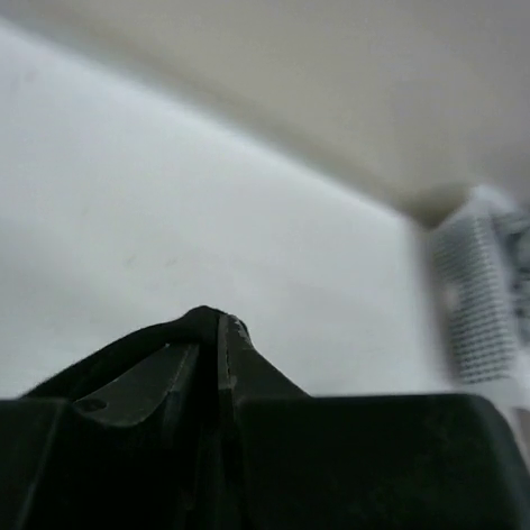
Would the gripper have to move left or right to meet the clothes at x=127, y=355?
left
